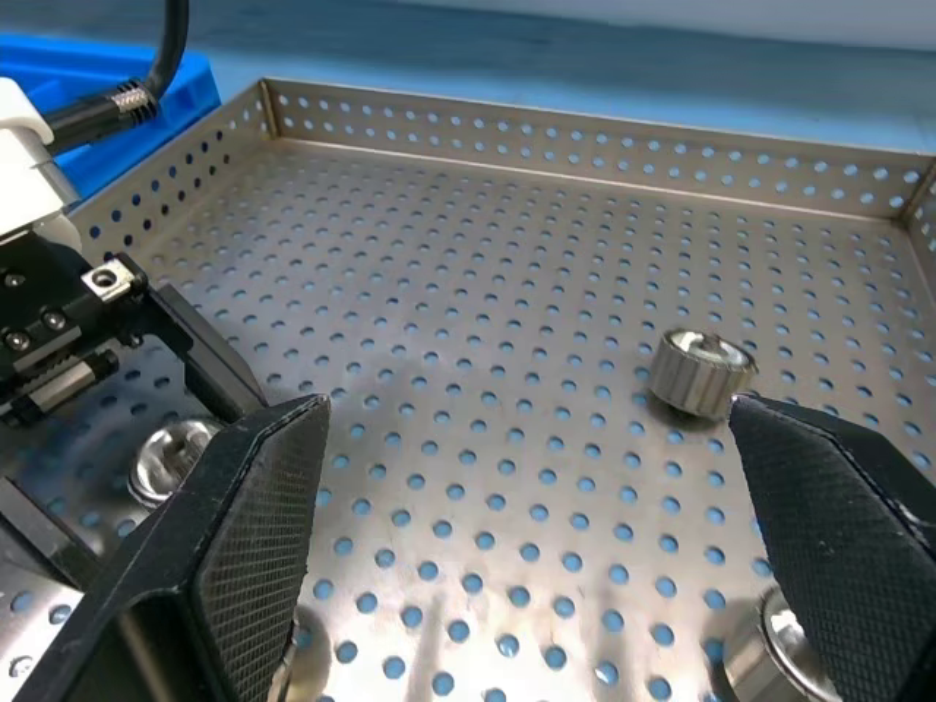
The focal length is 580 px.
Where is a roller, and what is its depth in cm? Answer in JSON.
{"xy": [699, 369], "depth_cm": 21.7}
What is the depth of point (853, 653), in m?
0.068
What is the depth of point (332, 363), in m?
0.249
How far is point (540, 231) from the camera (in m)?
0.315
